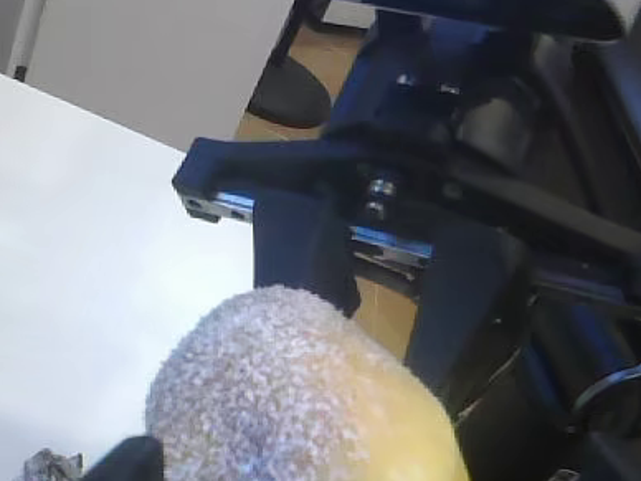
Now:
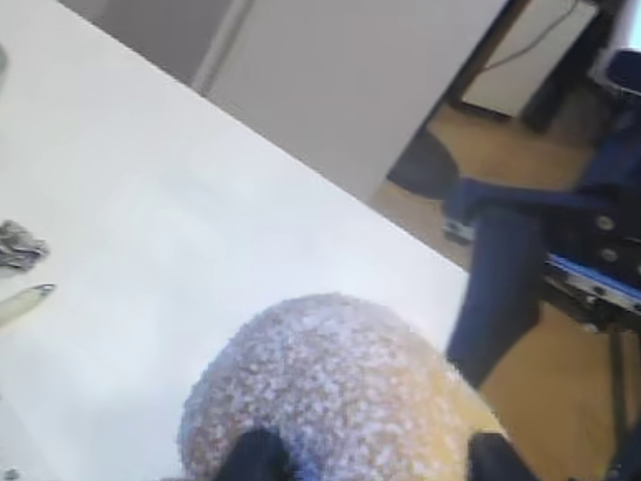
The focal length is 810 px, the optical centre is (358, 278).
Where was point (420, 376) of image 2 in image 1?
moved
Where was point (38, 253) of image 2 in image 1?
out of view
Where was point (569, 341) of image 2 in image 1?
hidden
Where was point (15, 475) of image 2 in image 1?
out of view
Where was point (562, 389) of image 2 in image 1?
hidden
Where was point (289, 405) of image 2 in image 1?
moved
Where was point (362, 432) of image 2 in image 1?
moved
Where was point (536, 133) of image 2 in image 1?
hidden
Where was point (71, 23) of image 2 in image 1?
out of view
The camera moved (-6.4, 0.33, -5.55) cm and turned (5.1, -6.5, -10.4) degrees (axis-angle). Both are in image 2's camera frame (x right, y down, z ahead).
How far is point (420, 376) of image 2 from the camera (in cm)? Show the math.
Same point in image 1: it moved, so can't triangulate
Depth: about 10.8 cm
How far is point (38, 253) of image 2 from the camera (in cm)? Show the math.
Same point in image 1: out of view, so can't triangulate
Depth: about 51.3 cm
